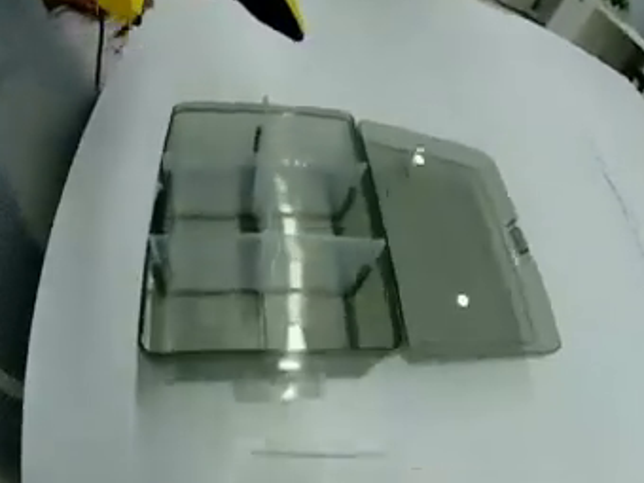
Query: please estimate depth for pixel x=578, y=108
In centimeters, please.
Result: 52.6 cm.
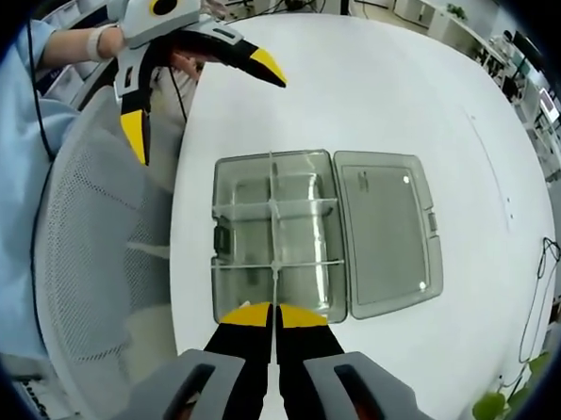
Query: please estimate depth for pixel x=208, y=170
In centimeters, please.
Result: 24.4 cm.
